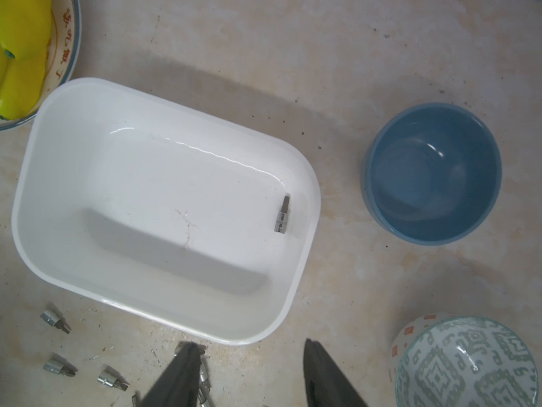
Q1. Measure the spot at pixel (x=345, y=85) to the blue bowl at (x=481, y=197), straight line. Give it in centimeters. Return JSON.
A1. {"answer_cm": 16.0}

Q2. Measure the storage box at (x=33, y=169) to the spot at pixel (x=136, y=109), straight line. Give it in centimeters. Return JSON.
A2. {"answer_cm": 9.4}

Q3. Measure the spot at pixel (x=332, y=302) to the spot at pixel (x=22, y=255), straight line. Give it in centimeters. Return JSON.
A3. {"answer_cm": 29.2}

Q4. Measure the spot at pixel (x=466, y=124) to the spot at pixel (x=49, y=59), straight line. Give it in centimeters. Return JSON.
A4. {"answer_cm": 40.6}

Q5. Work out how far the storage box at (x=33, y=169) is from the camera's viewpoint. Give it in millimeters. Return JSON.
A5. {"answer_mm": 172}

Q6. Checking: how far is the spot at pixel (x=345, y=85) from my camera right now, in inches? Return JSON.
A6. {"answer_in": 10.0}

